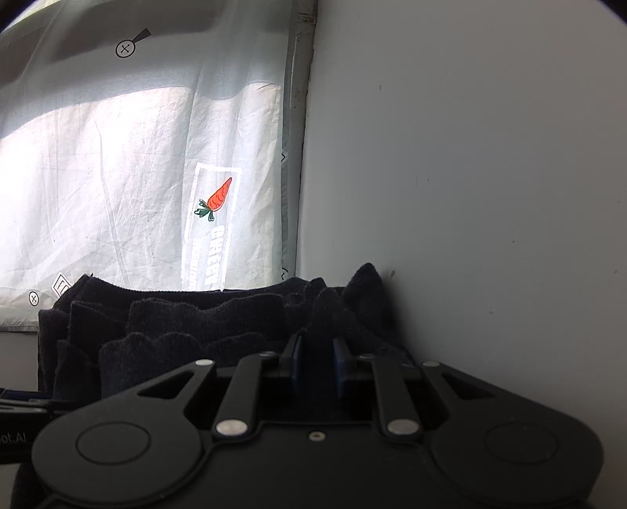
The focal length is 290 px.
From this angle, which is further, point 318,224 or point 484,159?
point 318,224

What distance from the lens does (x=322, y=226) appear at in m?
0.334

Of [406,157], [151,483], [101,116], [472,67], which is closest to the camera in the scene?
[151,483]

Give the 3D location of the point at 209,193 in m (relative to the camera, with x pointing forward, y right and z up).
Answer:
(0.352, -0.143, 0.102)

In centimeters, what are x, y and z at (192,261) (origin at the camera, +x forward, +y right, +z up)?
(39.0, -18.2, 1.5)

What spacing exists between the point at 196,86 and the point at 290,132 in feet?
0.473

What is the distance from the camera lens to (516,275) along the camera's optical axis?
9.7 cm

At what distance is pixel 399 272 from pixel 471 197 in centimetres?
7.8

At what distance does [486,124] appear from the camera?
0.100 meters

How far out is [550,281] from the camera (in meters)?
0.080

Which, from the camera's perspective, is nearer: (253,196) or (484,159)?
(484,159)

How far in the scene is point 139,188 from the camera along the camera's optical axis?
0.332 m

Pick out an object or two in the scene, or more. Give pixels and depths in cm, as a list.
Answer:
- plain light wall (470,176): 11.6 cm

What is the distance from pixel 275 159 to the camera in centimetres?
37.2

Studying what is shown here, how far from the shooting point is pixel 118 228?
13.78 inches

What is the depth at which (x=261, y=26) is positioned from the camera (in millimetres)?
266

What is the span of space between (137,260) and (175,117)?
0.703 ft

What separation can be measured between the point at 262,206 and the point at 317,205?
9.1 centimetres
